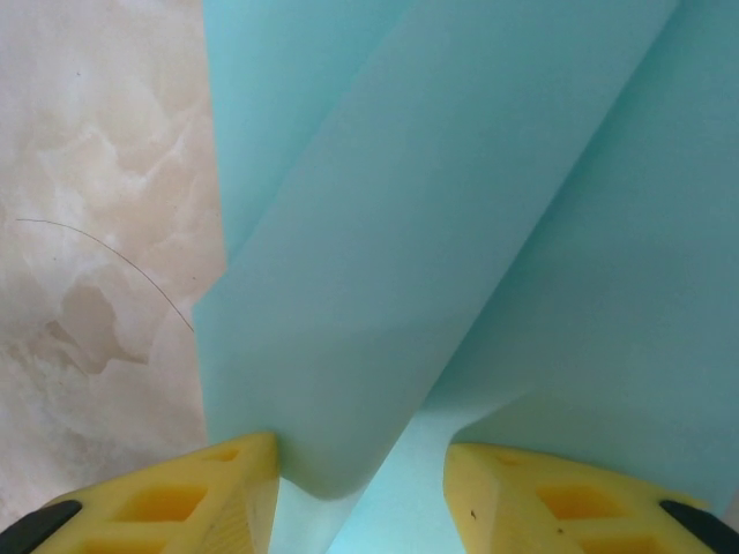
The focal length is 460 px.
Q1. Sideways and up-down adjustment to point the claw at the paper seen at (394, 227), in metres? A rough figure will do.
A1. 0.00 meters to the right and 0.05 meters up

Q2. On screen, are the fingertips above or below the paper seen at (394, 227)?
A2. below

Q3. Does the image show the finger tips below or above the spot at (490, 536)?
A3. above

